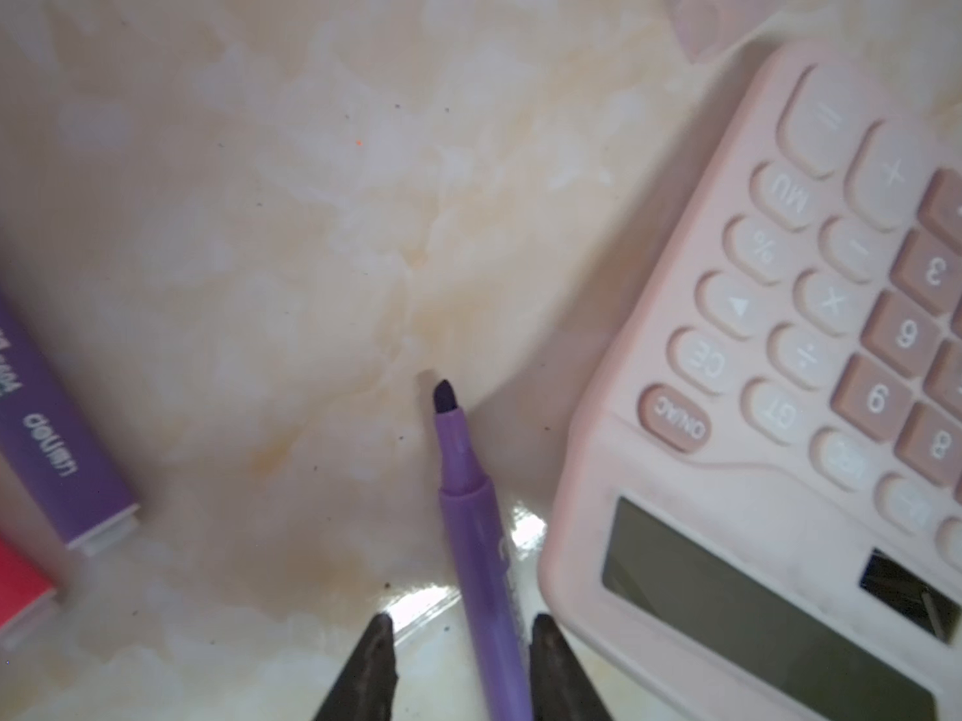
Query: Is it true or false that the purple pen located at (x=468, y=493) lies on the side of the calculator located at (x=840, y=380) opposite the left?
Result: False
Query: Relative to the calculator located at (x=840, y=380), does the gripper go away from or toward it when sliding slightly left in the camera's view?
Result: Away from
